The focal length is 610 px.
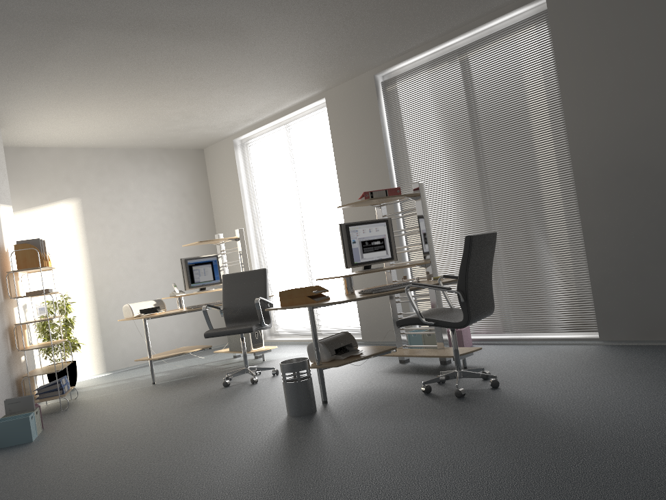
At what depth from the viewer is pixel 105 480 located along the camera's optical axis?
336cm

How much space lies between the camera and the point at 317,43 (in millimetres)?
5533

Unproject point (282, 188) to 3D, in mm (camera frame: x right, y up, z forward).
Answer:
(-686, 837, 8210)

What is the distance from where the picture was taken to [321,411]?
4.17m

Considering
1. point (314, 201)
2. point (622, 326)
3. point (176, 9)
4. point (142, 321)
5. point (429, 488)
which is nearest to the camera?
point (429, 488)

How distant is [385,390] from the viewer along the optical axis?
454cm

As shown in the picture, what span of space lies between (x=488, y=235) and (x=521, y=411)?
3.98 ft

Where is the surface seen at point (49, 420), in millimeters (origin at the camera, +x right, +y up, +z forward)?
(-2514, -1509, 5351)

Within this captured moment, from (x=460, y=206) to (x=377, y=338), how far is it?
73.4 inches

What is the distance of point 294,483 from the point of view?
2864mm

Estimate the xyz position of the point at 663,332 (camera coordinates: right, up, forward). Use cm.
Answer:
(253, -63, 466)

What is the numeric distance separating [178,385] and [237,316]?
96cm

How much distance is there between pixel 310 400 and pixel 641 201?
2939mm

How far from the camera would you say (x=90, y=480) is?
340 centimetres

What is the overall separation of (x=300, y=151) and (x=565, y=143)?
362 cm

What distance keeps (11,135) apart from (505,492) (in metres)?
6.67

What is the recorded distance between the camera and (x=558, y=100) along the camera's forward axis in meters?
5.16

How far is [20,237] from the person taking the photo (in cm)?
735

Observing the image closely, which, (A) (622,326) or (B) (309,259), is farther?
(B) (309,259)

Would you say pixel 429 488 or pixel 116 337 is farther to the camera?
pixel 116 337

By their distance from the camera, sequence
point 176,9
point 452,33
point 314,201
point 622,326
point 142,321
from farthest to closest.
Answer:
point 142,321, point 314,201, point 452,33, point 622,326, point 176,9

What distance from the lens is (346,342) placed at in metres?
4.71

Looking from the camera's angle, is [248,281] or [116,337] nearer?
[248,281]
